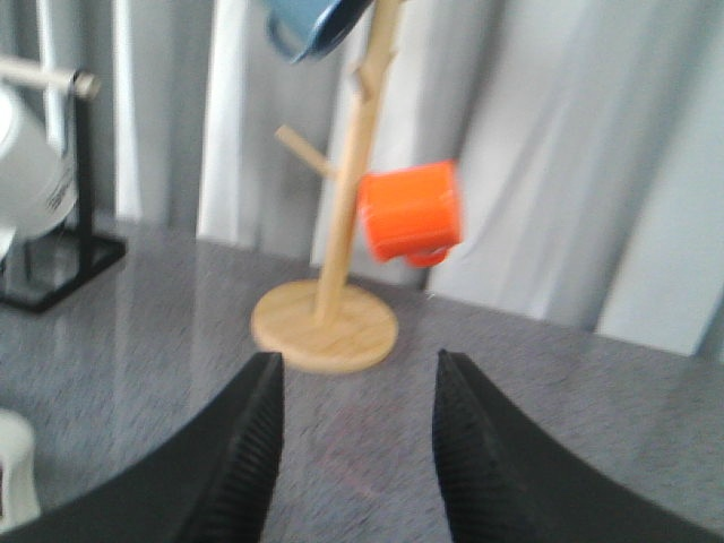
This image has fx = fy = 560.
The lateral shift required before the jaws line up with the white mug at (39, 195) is 25.6 centimeters to the left.
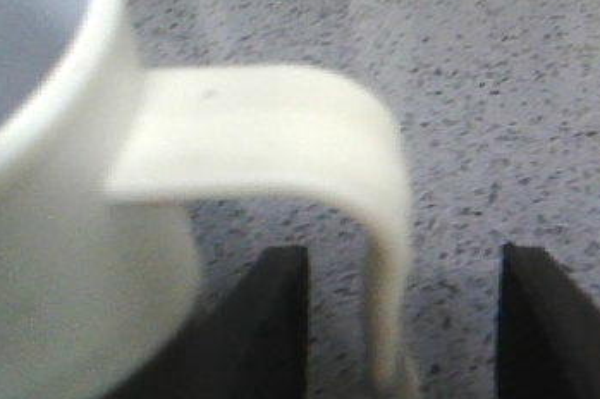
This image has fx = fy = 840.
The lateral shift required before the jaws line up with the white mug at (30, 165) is 3.3 centimeters to the left.
